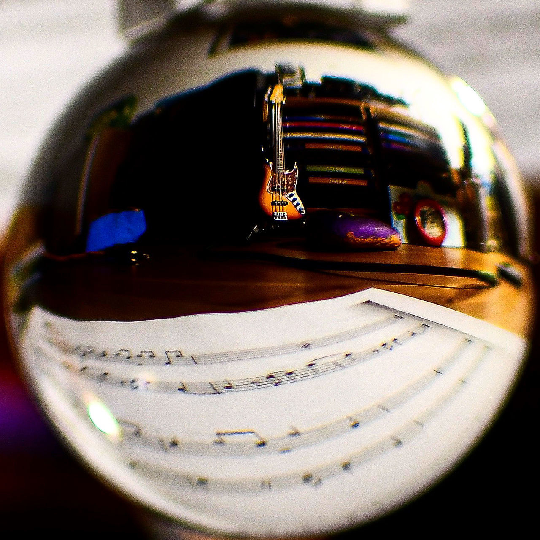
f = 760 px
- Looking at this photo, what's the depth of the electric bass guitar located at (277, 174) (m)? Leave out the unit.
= 0.938
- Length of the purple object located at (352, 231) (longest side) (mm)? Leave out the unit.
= 113
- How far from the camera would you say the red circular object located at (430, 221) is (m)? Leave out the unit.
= 0.984
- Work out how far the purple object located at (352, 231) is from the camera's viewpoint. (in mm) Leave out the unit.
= 945
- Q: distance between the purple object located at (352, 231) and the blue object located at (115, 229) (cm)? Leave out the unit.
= 30.7
